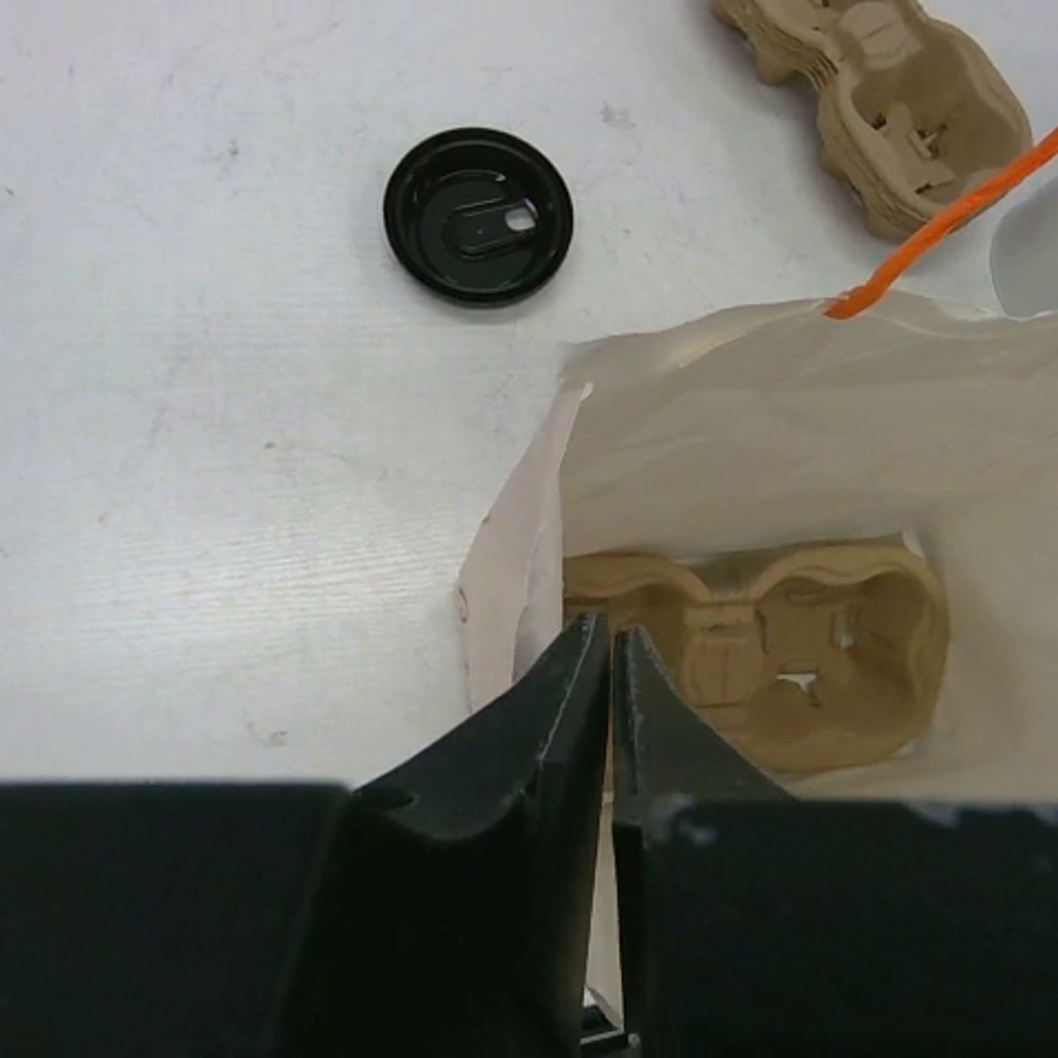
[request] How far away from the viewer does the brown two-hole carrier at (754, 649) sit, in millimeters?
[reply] It's roughly 382mm from the lens.
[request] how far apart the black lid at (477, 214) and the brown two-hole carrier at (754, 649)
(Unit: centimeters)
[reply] roughly 25.3cm
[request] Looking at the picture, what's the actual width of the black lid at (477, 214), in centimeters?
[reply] About 8.9cm, judging by the image.
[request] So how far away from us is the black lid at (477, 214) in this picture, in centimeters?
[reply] Around 43.1cm.
